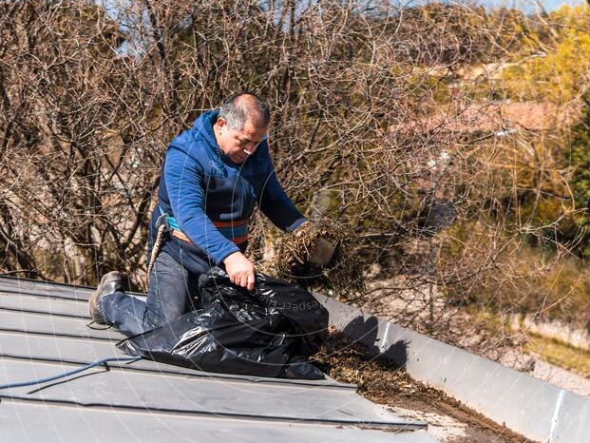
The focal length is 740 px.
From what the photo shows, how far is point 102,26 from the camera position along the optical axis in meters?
7.55

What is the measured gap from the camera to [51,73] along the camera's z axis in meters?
7.37

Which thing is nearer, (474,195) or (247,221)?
(247,221)

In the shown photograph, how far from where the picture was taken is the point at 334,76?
768 cm

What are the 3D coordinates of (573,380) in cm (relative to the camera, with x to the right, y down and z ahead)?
(424, 243, 1103)

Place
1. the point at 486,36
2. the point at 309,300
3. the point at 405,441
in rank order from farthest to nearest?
the point at 486,36
the point at 309,300
the point at 405,441

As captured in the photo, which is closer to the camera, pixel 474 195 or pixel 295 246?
pixel 295 246

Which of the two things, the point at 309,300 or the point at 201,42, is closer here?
the point at 309,300

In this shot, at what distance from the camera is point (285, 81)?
8212mm

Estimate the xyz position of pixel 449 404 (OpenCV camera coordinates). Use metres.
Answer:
(0.84, 1.00, 3.97)

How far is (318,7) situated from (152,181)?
2.56 meters

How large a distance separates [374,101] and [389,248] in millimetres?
1882

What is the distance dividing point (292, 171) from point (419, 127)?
1.44 metres

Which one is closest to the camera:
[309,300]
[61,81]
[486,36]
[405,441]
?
[405,441]

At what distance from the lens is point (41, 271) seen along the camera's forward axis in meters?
8.22

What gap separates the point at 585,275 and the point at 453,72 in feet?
10.9

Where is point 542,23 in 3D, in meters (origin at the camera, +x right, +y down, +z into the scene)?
(4.18, -3.34, 12.32)

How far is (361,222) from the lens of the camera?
8278 mm

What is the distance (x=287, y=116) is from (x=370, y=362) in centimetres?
390

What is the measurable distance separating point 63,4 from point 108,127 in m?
1.34

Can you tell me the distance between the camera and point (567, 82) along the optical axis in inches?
478

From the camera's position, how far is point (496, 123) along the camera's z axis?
321 inches

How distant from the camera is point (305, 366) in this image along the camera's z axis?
382cm
